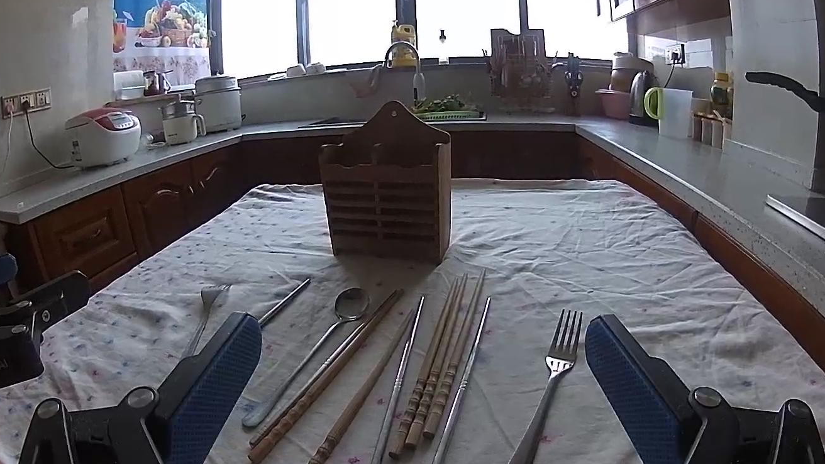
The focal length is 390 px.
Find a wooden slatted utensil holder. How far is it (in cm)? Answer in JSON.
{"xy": [387, 181], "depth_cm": 43.6}
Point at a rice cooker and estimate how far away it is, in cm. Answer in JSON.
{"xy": [100, 136], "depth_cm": 100.6}
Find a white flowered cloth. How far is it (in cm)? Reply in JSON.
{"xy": [593, 249], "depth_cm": 45.6}
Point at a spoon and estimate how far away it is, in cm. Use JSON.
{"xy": [352, 303], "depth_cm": 36.4}
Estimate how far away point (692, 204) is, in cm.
50.2
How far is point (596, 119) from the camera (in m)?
1.500
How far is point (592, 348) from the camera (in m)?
0.100
